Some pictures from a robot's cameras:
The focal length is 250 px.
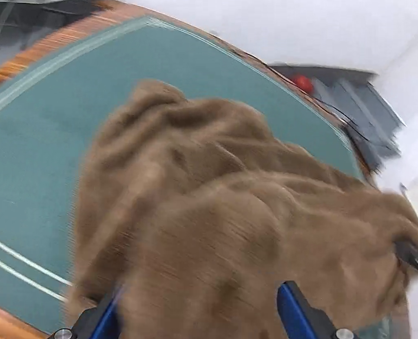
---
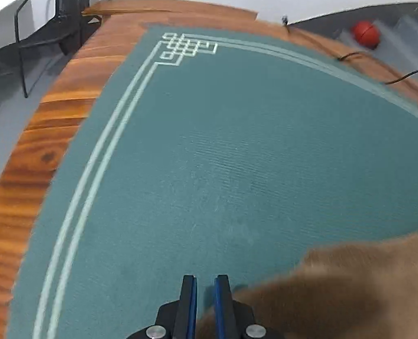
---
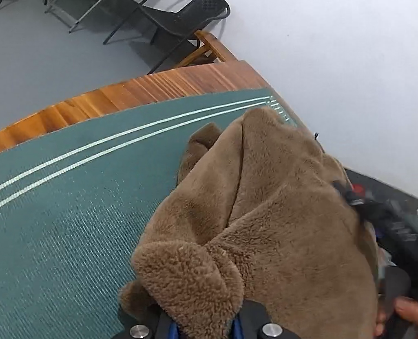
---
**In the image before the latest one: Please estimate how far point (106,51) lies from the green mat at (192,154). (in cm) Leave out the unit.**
21.9

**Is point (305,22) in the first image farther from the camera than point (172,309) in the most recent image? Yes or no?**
Yes.

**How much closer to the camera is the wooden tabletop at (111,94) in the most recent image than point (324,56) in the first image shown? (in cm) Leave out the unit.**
151.9

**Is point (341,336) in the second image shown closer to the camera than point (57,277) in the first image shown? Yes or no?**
Yes.

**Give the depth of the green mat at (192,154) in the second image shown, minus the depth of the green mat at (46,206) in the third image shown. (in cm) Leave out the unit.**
5.7

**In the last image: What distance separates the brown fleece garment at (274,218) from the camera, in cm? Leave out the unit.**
13.9

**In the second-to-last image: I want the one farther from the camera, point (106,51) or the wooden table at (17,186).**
point (106,51)

